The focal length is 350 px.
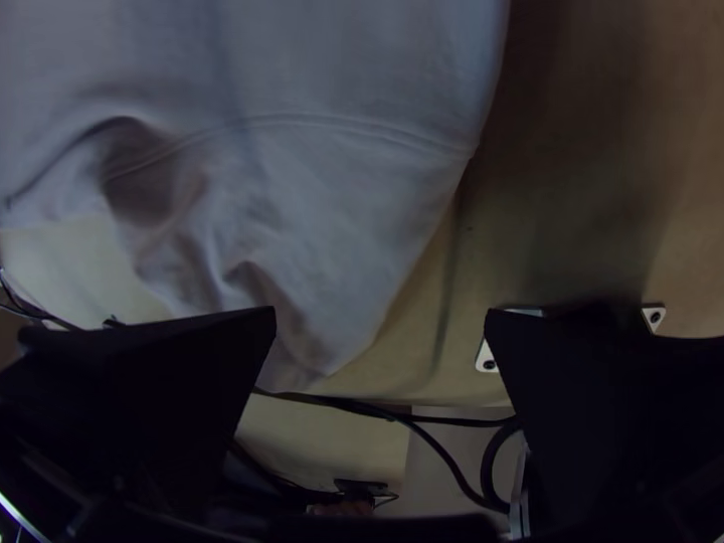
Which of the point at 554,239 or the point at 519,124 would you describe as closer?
the point at 519,124

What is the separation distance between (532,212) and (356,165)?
0.072m

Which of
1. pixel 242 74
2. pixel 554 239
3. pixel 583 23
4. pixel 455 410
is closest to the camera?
pixel 583 23

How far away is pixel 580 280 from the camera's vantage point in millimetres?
143

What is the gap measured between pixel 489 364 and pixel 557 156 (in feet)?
0.426

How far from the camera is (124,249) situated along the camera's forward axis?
145 mm

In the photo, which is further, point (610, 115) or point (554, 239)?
point (554, 239)

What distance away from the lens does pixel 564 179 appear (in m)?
0.112

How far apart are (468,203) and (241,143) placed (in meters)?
0.091

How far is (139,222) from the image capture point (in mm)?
137

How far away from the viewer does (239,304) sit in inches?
6.98

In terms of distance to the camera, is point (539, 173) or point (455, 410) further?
point (455, 410)

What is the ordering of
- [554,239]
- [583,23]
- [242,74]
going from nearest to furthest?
[583,23]
[242,74]
[554,239]

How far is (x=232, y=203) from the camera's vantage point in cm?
14.3

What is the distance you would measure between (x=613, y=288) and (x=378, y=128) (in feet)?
0.463

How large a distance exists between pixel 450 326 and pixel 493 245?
0.178ft

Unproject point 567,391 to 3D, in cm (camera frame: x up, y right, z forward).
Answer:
(-2.9, 4.5, 6.5)

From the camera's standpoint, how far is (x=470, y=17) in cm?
7.0

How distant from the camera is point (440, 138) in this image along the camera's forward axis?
99 millimetres

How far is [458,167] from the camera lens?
10.4 centimetres

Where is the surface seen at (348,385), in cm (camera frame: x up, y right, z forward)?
(-7.9, -1.0, 23.1)

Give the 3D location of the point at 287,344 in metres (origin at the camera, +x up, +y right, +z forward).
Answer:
(-0.044, -0.044, 0.199)

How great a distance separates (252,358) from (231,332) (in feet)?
0.051
